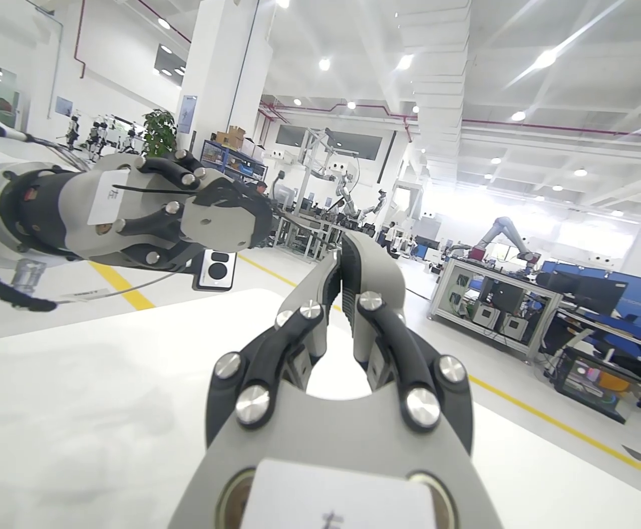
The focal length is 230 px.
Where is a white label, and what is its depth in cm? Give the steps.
Location: (107, 199)
Edges: (101, 224), (116, 170)
Apparent size = √((116 − 101)² + (224 − 170)²) = 56 px
Actual size ≈ 3.6 cm
Depth = focal length × actual size / apparent size = 230 × 3.6 / 56 = 14.8 cm
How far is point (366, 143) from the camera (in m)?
6.50
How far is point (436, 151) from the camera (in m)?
5.71
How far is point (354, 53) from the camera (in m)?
4.48
